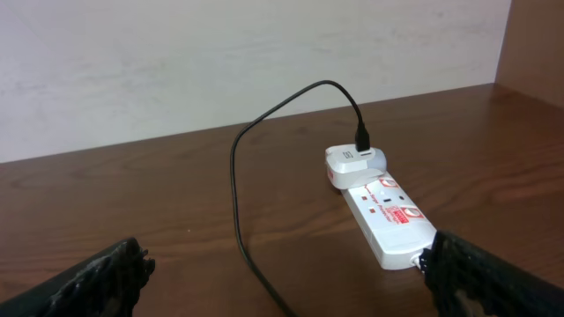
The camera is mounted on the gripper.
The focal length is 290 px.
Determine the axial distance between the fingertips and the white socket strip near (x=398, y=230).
154 millimetres
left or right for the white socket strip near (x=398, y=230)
Right
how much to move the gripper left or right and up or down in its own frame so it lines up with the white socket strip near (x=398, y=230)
116 millimetres right / 110 millimetres down
